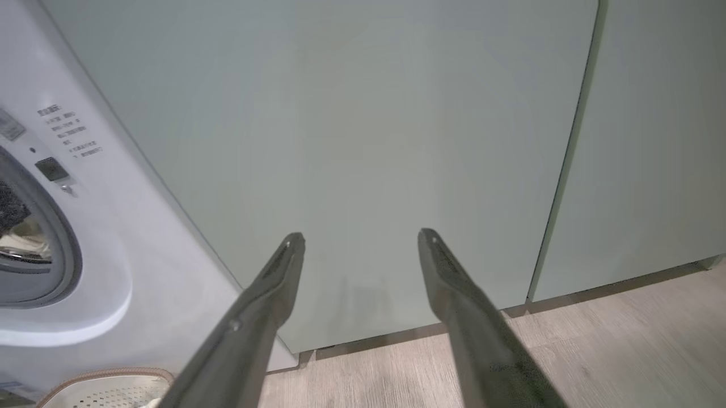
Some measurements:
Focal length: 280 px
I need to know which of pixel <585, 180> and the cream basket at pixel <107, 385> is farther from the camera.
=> The cream basket at pixel <107, 385> sits farther back.
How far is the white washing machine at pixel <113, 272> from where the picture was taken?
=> Approximately 34.1 cm.
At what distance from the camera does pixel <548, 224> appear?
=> That's 36.5 cm.
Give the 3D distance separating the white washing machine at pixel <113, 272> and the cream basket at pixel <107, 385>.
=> That's roughly 27.6 cm.
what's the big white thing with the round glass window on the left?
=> a washing machine
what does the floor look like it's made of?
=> light wood or wood-look laminate
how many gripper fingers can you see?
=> there are two gripper fingers.
